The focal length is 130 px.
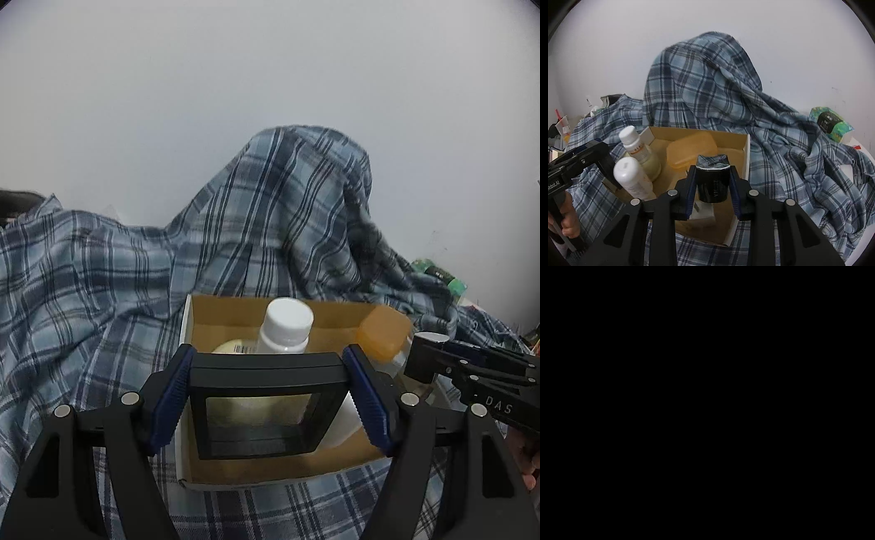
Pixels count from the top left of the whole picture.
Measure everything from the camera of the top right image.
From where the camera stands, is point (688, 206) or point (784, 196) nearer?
point (688, 206)

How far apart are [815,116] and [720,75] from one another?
0.287 meters

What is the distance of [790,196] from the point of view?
0.494 ft

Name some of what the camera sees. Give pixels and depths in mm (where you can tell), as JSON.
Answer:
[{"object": "plaid cloth", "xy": [783, 143], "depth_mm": 215}, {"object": "green packet", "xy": [831, 122]}, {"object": "cup", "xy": [563, 125]}, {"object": "orange plastic case", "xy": [691, 151]}, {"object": "black jar", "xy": [712, 182], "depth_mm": 110}, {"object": "cardboard box", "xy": [699, 131], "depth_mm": 250}]

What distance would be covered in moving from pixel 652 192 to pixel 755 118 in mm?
238

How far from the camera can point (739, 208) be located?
0.220 ft

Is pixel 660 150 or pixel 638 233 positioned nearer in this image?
pixel 638 233

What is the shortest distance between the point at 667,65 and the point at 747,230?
1.036 feet

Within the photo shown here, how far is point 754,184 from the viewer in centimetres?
18.8

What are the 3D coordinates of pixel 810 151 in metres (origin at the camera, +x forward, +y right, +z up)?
(0.168, 0.173, -0.027)

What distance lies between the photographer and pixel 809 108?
12.96 inches

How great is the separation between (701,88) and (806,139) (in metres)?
0.223

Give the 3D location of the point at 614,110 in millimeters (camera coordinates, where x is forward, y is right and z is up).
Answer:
(339, -339, 92)

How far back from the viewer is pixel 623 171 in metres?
0.118

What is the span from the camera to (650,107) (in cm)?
26.4

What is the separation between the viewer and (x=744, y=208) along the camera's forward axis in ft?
0.218

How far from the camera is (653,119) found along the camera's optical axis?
284 mm

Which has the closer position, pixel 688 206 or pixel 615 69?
pixel 688 206
